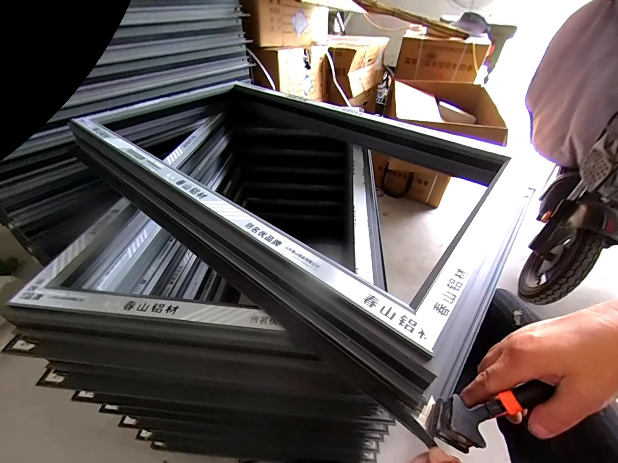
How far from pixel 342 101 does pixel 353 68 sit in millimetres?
272

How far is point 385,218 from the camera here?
1.550 meters

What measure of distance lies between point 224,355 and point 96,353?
0.185 m

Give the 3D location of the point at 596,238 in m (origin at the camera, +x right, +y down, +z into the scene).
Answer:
(0.874, 0.020, 0.848)

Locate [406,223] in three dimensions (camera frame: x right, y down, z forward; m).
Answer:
(0.519, -0.041, 1.489)

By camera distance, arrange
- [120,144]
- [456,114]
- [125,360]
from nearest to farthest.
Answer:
[125,360] < [120,144] < [456,114]

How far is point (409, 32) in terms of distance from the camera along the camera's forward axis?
1748mm

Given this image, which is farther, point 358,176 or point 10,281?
point 10,281

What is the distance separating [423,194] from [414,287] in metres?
0.654

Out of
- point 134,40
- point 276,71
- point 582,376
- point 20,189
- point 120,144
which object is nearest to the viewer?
point 582,376

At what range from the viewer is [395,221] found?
1538 millimetres

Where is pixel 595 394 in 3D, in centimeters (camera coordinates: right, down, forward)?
(22.0, 12.5, 21.5)

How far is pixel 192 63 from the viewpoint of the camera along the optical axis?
1.033 metres

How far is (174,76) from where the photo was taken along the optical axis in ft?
3.386

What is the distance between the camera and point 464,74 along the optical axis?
1614 millimetres

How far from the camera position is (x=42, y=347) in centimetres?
39.2

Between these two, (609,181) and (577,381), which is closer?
(577,381)

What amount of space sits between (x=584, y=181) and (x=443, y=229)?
551mm

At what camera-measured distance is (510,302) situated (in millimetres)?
488

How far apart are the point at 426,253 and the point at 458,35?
1.305 meters

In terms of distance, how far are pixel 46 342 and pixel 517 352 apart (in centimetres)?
57.1

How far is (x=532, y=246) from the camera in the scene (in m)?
1.052

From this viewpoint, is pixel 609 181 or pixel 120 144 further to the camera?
pixel 609 181
